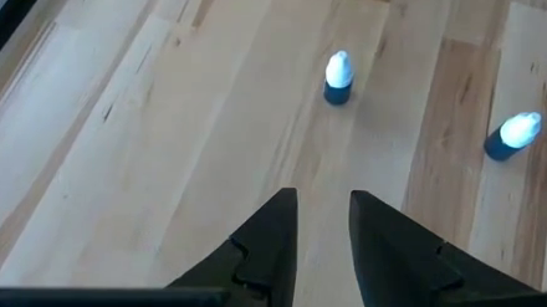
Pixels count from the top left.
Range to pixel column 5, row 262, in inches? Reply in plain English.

Measured from the camera, pixel column 5, row 262 is 10.2 inches away.

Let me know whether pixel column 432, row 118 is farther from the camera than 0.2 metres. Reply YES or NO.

YES.

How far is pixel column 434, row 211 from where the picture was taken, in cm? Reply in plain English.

Relative to the camera, pixel column 434, row 211 sits at a depth of 25.1 centimetres.

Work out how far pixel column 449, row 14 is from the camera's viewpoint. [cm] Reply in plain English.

The depth of pixel column 449, row 14 is 30.4 centimetres.

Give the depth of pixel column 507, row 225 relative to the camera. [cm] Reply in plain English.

From the viewpoint of this photo, pixel column 507, row 225 is 24.4 centimetres away.

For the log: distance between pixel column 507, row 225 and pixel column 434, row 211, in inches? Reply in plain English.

The estimated distance from pixel column 434, row 211 to pixel column 507, row 225 is 1.8 inches.

